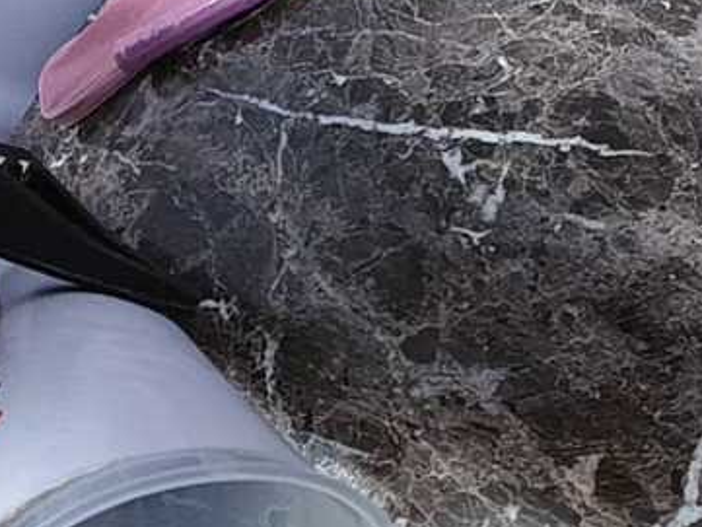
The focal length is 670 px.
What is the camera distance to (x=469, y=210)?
0.916ft

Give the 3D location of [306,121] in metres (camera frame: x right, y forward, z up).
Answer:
(-0.024, 0.354, 0.076)

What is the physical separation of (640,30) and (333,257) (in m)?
0.175

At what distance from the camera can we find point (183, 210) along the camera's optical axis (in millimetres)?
384

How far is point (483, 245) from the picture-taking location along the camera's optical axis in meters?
0.270

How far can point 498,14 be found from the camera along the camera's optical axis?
0.308 meters

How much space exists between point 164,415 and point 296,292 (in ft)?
0.727

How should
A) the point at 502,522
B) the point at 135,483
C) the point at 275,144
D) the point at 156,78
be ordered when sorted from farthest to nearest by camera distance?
the point at 156,78, the point at 275,144, the point at 502,522, the point at 135,483

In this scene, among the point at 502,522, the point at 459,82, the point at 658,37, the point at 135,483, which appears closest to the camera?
the point at 135,483

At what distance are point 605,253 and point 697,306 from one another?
0.041 m

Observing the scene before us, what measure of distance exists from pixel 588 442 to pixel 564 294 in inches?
2.24

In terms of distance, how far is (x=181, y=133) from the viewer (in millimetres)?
415

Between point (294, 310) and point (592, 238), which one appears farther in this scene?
point (294, 310)

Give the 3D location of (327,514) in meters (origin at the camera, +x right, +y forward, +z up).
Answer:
(-0.004, 0.102, -0.040)

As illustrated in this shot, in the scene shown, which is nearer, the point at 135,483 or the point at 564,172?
the point at 135,483

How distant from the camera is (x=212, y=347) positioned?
0.333 metres

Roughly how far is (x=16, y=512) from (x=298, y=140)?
0.295 m

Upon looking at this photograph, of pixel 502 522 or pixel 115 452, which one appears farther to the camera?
pixel 502 522

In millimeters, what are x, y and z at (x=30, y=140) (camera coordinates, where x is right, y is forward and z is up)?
(-292, 552, 110)

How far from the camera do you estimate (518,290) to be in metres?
0.254

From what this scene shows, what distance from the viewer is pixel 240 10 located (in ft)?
1.369

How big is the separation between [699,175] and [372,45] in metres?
0.190

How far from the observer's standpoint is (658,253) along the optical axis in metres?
0.228
